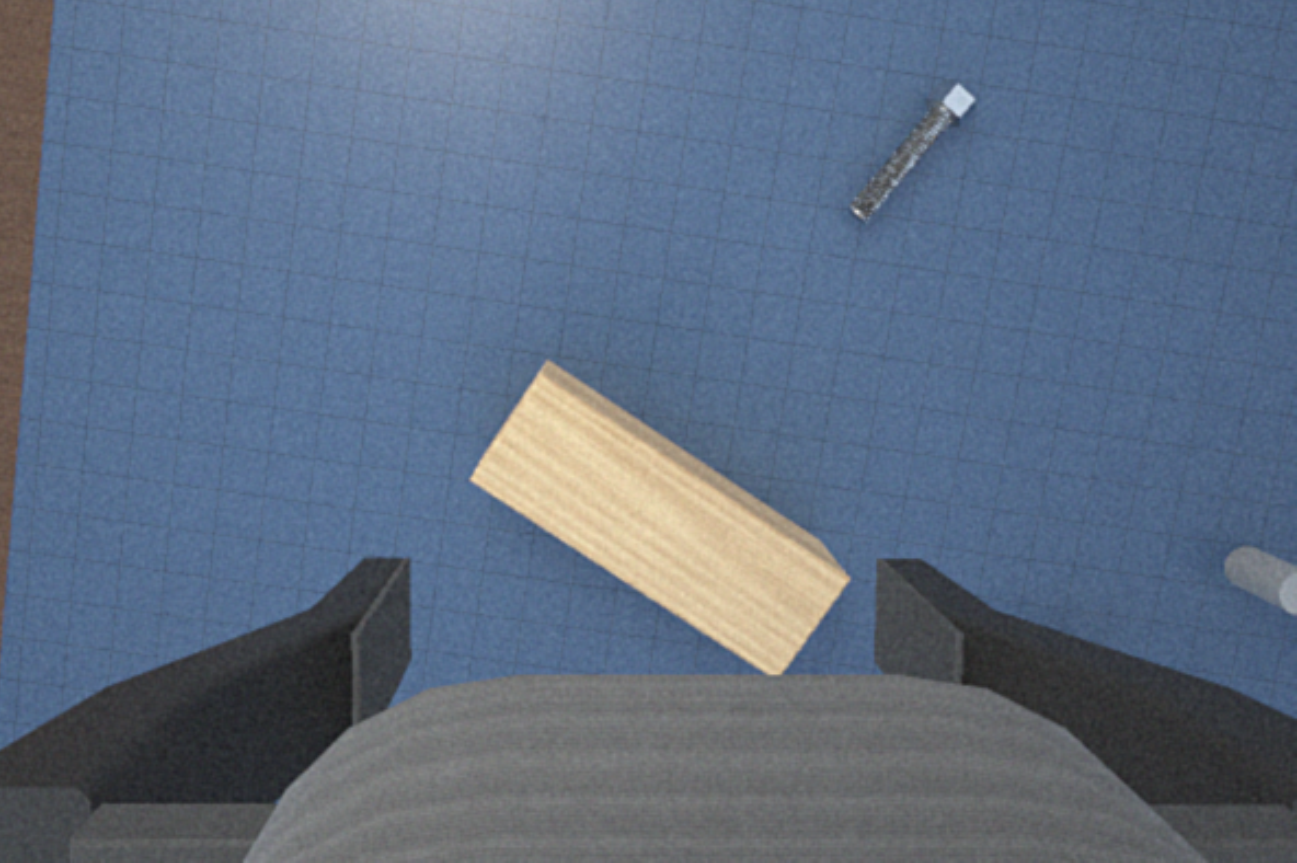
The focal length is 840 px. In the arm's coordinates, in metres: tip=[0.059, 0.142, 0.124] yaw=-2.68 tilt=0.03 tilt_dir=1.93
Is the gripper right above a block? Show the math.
Block: at (660, 520)
Spot straight below the gripper: (625, 484)
Gap right in the image ≈ 0.010 m
Gap up in the image ≈ -0.011 m
Image right, in the arm's axes = (cos(yaw), sin(yaw)) = (cos(-2.68), sin(-2.68)) = (-0.895, -0.445)
Image up, in the arm's axes = (-sin(yaw), cos(yaw)) = (0.445, -0.895)
Move = gap right × image right + gap up × image up = 0.010 × (-0.895, -0.445) + (-0.011) × (0.445, -0.895) = (-0.014, 0.005) m
Goal = tip + move = (0.059, 0.142) + (-0.014, 0.005) = (0.045, 0.147) m
Distance to move = √((-0.014)² + 0.005²) = 0.015 m
Lined up (within 0.02 m)? 0.015 < 0.02, so yes
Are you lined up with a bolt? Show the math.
Bolt: at (930, 128)
Spot straight below the gripper: (625, 484)
Gap right in the image ≈ 0.095 m
Gap up in the image ≈ 0.107 m
Image right, in the arm's axes = (cos(yaw), sin(yaw)) = (cos(-2.68), sin(-2.68)) = (-0.895, -0.445)
Image up, in the arm's axes = (-sin(yaw), cos(yaw)) = (0.445, -0.895)
Move = gap right × image right + gap up × image up = 0.095 × (-0.895, -0.445) + 0.107 × (0.445, -0.895) = (-0.037, -0.138) m
Goal = tip + move = (0.059, 0.142) + (-0.037, -0.138) = (0.022, 0.004) m
Distance to move = √((-0.037)² + (-0.138)²) = 0.143 m
Lined up (within 0.02 m)? 0.143 ≥ 0.02, so no
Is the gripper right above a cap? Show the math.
Cap: at (1265, 577)
Spot straight below the gripper: (625, 484)
Gap right in the image ≈ 0.205 m
Gap up in the image ≈ -0.035 m
Image right, in the arm's axes = (cos(yaw), sin(yaw)) = (cos(-2.68), sin(-2.68)) = (-0.895, -0.445)
Image up, in the arm's axes = (-sin(yaw), cos(yaw)) = (0.445, -0.895)
Move = gap right × image right + gap up × image up = 0.205 × (-0.895, -0.445) + (-0.035) × (0.445, -0.895) = (-0.199, -0.060) m
Goal = tip + move = (0.059, 0.142) + (-0.199, -0.060) = (-0.140, 0.082) m
Distance to move = √((-0.199)² + (-0.060)²) = 0.208 m
Lined up (within 0.02 m)? 0.208 ≥ 0.02, so no
